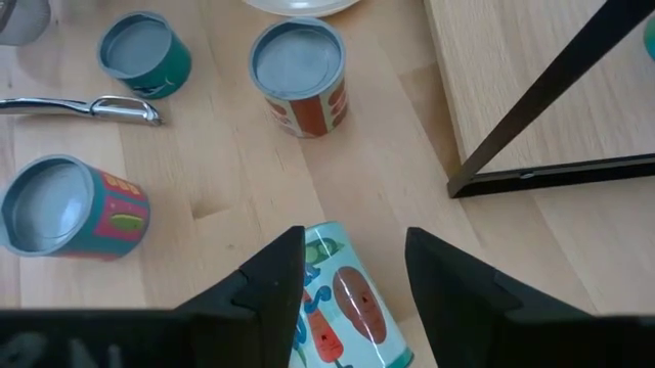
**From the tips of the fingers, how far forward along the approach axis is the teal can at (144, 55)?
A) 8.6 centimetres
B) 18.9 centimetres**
B) 18.9 centimetres

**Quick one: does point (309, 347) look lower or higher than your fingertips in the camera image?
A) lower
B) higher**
A) lower

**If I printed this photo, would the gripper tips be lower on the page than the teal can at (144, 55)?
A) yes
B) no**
A) yes

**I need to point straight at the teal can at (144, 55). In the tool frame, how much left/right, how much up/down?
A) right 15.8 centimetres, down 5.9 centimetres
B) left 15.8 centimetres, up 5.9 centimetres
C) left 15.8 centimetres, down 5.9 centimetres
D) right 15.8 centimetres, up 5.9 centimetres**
B) left 15.8 centimetres, up 5.9 centimetres

